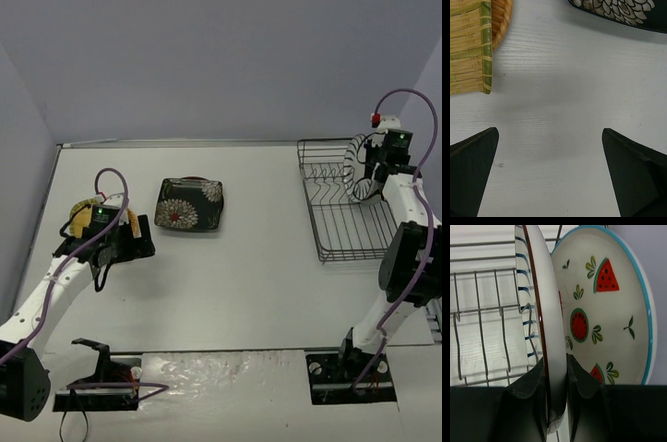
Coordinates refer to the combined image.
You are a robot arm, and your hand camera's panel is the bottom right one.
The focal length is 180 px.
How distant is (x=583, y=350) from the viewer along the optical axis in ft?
0.681

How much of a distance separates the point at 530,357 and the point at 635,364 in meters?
0.181

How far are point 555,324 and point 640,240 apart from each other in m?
0.288

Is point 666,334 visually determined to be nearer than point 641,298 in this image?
No

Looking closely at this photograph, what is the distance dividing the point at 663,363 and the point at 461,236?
39.2 centimetres

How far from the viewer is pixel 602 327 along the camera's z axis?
6.76 inches

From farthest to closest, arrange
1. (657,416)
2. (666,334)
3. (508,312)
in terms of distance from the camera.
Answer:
1. (508,312)
2. (666,334)
3. (657,416)

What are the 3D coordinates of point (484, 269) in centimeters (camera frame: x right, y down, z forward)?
(-12.6, -11.0, 30.0)

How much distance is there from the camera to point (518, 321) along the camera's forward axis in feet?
0.980

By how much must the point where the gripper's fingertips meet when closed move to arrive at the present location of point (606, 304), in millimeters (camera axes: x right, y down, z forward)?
(44, -47, 14)

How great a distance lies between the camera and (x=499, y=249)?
307 millimetres

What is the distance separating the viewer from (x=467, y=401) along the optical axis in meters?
0.032

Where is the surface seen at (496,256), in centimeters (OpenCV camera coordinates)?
(-10.3, -12.8, 29.3)

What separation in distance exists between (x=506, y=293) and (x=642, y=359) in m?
0.245

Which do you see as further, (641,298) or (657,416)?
(641,298)

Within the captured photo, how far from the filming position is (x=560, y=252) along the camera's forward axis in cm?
20.2

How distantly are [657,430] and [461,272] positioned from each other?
0.334 metres

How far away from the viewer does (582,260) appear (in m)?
0.178

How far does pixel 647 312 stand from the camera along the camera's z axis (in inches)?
4.57

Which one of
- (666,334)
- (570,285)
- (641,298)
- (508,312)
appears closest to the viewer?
(641,298)

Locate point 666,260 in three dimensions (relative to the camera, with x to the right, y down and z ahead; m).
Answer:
(0.153, -0.104, 0.251)

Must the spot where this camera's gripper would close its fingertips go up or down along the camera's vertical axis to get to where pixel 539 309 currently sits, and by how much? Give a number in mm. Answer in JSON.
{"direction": "up", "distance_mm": 33}

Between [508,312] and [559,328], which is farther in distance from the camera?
[508,312]

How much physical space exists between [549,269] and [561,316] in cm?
2.7

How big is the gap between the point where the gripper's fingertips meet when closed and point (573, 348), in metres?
0.081

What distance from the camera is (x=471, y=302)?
29.0 cm

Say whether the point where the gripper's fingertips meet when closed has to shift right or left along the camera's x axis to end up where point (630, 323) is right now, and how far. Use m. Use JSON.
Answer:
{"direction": "right", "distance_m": 0.056}
